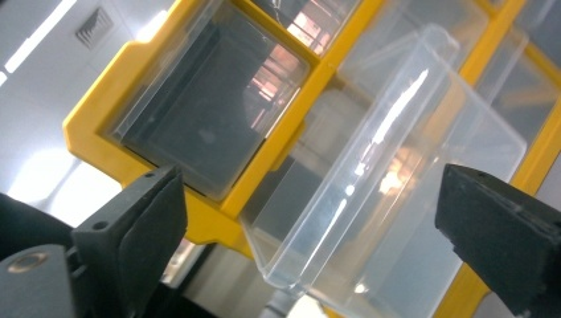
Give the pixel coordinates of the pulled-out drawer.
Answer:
(390, 179)

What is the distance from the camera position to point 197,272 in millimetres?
1255

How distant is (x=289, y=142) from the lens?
0.191 m

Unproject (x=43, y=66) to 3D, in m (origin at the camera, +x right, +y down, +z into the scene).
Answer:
(-1.327, -0.514, 1.588)

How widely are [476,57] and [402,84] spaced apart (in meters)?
0.162

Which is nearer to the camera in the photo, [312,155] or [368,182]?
[368,182]

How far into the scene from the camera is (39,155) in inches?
63.72

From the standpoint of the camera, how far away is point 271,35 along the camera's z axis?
7.54 inches

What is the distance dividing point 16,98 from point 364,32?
2.051m

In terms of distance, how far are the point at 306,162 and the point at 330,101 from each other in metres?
0.045

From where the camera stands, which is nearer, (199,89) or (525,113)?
(199,89)

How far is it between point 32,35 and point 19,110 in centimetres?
41.5

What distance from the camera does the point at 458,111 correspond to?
139 mm

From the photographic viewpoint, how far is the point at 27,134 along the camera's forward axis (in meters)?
1.594

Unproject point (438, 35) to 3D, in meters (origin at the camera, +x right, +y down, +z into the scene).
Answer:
(0.060, -0.048, 0.109)

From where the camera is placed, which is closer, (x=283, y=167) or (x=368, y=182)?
(x=368, y=182)

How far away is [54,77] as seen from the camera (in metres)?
1.613

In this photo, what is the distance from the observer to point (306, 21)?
197 millimetres
